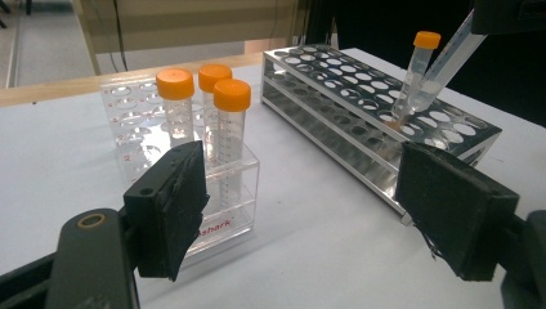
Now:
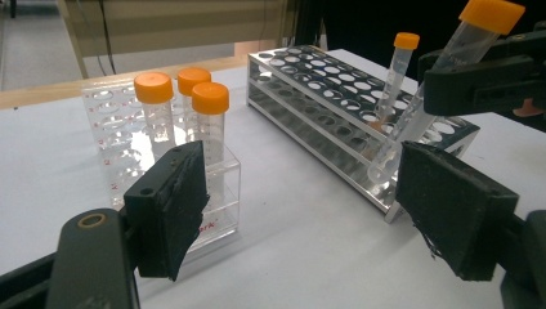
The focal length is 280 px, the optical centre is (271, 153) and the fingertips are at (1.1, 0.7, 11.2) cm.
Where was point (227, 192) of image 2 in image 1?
[243, 190]
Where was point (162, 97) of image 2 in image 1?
[183, 93]
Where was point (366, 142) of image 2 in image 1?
[382, 142]
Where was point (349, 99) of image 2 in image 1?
[366, 99]
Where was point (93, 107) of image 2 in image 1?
[112, 103]
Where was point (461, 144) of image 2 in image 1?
[482, 147]
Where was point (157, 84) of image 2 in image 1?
[179, 80]
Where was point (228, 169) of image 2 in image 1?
[247, 167]
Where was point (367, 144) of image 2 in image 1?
[383, 144]
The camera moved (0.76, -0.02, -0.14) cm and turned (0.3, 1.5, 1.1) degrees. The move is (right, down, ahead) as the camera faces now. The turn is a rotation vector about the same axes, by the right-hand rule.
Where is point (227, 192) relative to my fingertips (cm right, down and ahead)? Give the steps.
In image 1: (243, 190)
Lens distortion: small
Without the rotation = (243, 190) rotated by (-0.3, -1.5, -1.1) degrees = (236, 192)
Disparity in x = 236 − 227 = 9 px, too small to triangulate
Estimated depth ≈ 19.6 cm
Right of the camera = (x − centre x) × depth ÷ focal length = (227 − 271) × 19.6 ÷ 280 = -3.1 cm
Down from the camera = (y − centre y) × depth ÷ focal length = (192 − 153) × 19.6 ÷ 280 = 2.7 cm
From the fingertips = (right, down, depth) − fingertips = (-3.1, 2.7, 19.6) − (1.1, 0.7, 11.2) = (-4.2, 2.0, 8.4) cm
Between the fingers? no
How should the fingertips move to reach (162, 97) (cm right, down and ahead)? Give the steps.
In image 1: (183, 93)
Lens distortion: small
Without the rotation = (183, 93) rotated by (-0.3, -1.5, -1.1) degrees = (174, 96)
Disparity in x = 174 − 162 = 12 px
Pixels from centre = 174 − 271 = -97 px
Depth = (focal length × move right − pixels from centre × move ahead) ÷ disparity = (280 × 0.76 − (-97) × (-0.14)) ÷ 12 = (212.8 − 13.58) ÷ 12 = 199.22 ÷ 12 = 16.6 cm
Right of the camera = (x − centre x) × depth ÷ focal length = (162 − 271) × 16.6 ÷ 280 = -6.5 cm
Down from the camera = (y − centre y) × depth ÷ focal length = (97 − 153) × 16.6 ÷ 280 = -3.3 cm
From the fingertips = (right, down, depth) − fingertips = (-6.5, -3.3, 16.6) − (1.1, 0.7, 11.2) = (-7.6, -4.0, 5.4) cm
Between the fingers? no
